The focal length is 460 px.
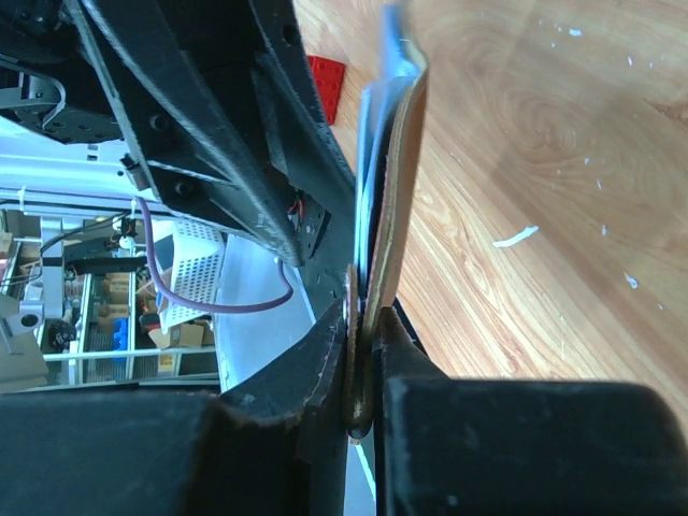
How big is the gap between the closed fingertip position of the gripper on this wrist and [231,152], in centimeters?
7.3

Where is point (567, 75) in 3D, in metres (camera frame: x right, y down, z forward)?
(0.111, -0.091, 0.219)

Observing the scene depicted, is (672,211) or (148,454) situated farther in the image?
(672,211)

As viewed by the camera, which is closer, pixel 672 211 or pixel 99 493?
pixel 99 493

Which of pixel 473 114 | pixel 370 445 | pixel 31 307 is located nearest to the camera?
pixel 473 114

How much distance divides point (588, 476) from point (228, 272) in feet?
3.05

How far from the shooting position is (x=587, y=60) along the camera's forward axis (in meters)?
0.21

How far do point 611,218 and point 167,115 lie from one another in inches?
7.63

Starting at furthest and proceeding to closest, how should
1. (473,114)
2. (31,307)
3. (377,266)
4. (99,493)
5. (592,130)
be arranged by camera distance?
(31,307), (473,114), (592,130), (377,266), (99,493)

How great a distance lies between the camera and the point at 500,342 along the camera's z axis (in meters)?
0.25

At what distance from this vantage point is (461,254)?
0.29 meters

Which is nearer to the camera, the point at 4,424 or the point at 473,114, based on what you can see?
the point at 4,424

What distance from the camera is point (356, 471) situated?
1.303ft

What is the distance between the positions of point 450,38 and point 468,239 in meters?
0.14

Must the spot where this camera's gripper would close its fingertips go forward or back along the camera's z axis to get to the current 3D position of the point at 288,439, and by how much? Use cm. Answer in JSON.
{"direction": "back", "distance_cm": 9.4}

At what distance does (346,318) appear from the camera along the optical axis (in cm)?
12.2

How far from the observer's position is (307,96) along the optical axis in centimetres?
17.9

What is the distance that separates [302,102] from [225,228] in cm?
6.1

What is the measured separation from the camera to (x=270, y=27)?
17.6 cm

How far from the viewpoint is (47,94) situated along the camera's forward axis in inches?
11.12

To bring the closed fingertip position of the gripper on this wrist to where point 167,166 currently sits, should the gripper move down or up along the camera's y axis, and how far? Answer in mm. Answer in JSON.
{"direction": "up", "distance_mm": 55}

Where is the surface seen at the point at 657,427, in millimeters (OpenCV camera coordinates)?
(23, 12, 31)

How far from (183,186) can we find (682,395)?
220 mm

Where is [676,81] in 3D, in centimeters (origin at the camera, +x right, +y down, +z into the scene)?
(13.2, -7.1, 17.1)

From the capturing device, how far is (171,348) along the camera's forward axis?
13.789 ft

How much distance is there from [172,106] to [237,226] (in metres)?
0.05

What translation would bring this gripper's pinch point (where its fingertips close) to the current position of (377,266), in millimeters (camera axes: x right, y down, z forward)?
(2, -15, -32)
